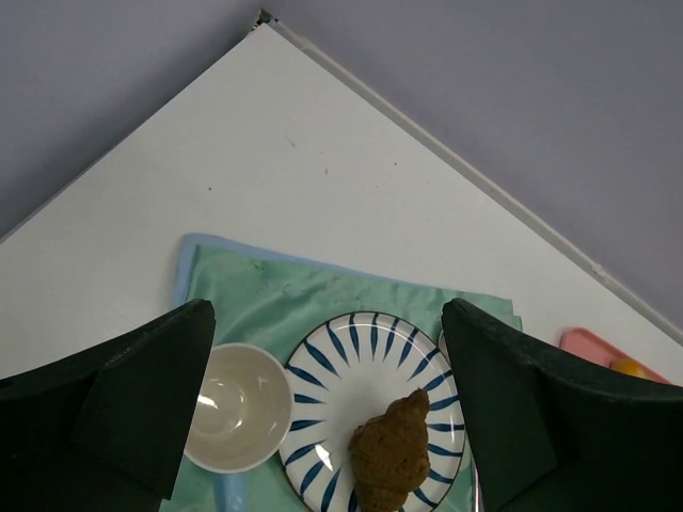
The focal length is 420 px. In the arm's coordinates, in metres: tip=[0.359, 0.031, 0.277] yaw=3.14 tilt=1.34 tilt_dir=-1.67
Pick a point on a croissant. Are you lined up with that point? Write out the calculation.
Croissant: at (387, 447)
Where the gripper would land if lowered vertically: (235, 390)
Error right in the image ≈ 0.125 m
Error up in the image ≈ -0.043 m
Image right, in the arm's axes = (cos(yaw), sin(yaw)) = (cos(3.14), sin(3.14)) = (-1.000, 0.002)
Image up, in the arm's axes = (-sin(yaw), cos(yaw)) = (-0.002, -1.000)
Move = error right × image right + error up × image up = 0.125 × (-1.000, 0.002) + (-0.043) × (-0.002, -1.000) = (-0.125, 0.043) m
New position = tip + move = (0.359, 0.031) + (-0.125, 0.043) = (0.234, 0.074) m
Distance to move = √((-0.125)² + 0.043²) = 0.132 m
Lined up (within 0.02 m)? 0.132 ≥ 0.02, so no
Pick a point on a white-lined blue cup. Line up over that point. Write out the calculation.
White-lined blue cup: at (242, 411)
Where the gripper would land if lowered vertically: (235, 390)
Error right in the image ≈ 0.009 m
Error up in the image ≈ -0.015 m
Image right, in the arm's axes = (cos(yaw), sin(yaw)) = (cos(3.14), sin(3.14)) = (-1.000, 0.002)
Image up, in the arm's axes = (-sin(yaw), cos(yaw)) = (-0.002, -1.000)
Move = error right × image right + error up × image up = 0.009 × (-1.000, 0.002) + (-0.015) × (-0.002, -1.000) = (-0.009, 0.015) m
New position = tip + move = (0.359, 0.031) + (-0.009, 0.015) = (0.350, 0.046) m
Distance to move = √((-0.009)² + 0.015²) = 0.017 m
Lined up before the move (within 0.02 m)? 0.017 < 0.02, so yes
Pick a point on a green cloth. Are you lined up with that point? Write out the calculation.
Green cloth: at (269, 303)
Where the gripper would land if lowered vertically: (235, 390)
Error right in the image ≈ 0.028 m
Error up in the image ≈ 0.085 m
Image right, in the arm's axes = (cos(yaw), sin(yaw)) = (cos(3.14), sin(3.14)) = (-1.000, 0.002)
Image up, in the arm's axes = (-sin(yaw), cos(yaw)) = (-0.002, -1.000)
Move = error right × image right + error up × image up = 0.028 × (-1.000, 0.002) + 0.085 × (-0.002, -1.000) = (-0.028, -0.085) m
New position = tip + move = (0.359, 0.031) + (-0.028, -0.085) = (0.331, -0.054) m
Distance to move = √((-0.028)² + (-0.085)²) = 0.089 m
Lined up (within 0.02 m)? 0.089 ≥ 0.02, so no
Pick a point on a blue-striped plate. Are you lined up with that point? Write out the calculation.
Blue-striped plate: at (364, 360)
Where the gripper would land if lowered vertically: (235, 390)
Error right in the image ≈ 0.128 m
Error up in the image ≈ 0.039 m
Image right, in the arm's axes = (cos(yaw), sin(yaw)) = (cos(3.14), sin(3.14)) = (-1.000, 0.002)
Image up, in the arm's axes = (-sin(yaw), cos(yaw)) = (-0.002, -1.000)
Move = error right × image right + error up × image up = 0.128 × (-1.000, 0.002) + 0.039 × (-0.002, -1.000) = (-0.128, -0.039) m
New position = tip + move = (0.359, 0.031) + (-0.128, -0.039) = (0.231, -0.008) m
Distance to move = √((-0.128)² + (-0.039)²) = 0.134 m
Lined up (within 0.02 m)? 0.134 ≥ 0.02, so no
